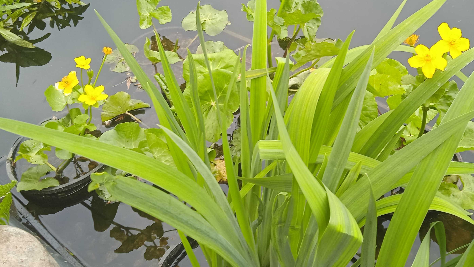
* **the spot at pixel (87, 197) camera distance:** 982 millimeters.
* **farther from lens, the spot at pixel (284, 257) or the spot at pixel (143, 229):** The spot at pixel (143, 229).
* **the green leaf at (221, 85) distance from viewpoint:** 941 millimeters.
* **range the green leaf at (221, 85) to the aquatic plant at (84, 125):** 234 millimeters.
* **which nearer the spot at pixel (394, 33) or the aquatic plant at (84, 125):** The spot at pixel (394, 33).
* **true distance the spot at pixel (87, 197) to the spot at pixel (394, 33):** 593 millimeters.
